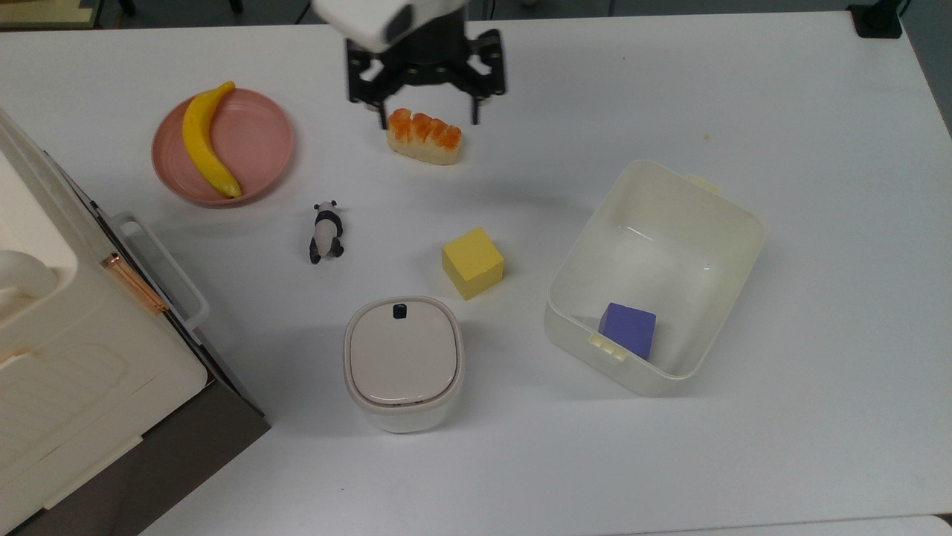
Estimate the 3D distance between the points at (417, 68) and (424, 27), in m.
0.075
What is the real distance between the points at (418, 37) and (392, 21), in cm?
5.5
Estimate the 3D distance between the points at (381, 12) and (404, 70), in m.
0.119
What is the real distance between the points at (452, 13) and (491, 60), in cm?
7.8
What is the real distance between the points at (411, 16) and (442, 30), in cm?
4.7
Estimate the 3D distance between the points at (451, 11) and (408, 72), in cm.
8.2
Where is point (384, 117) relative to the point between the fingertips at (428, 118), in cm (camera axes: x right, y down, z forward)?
-4.3, 0.4, -1.9
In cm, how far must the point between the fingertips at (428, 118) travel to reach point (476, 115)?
5.2
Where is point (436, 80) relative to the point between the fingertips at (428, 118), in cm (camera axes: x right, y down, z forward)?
1.2, -2.1, -6.3
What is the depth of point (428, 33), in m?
0.535
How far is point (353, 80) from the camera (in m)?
0.609
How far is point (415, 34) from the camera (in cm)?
53.5
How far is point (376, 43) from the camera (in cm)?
48.7
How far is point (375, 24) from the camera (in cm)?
47.4
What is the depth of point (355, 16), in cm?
47.6
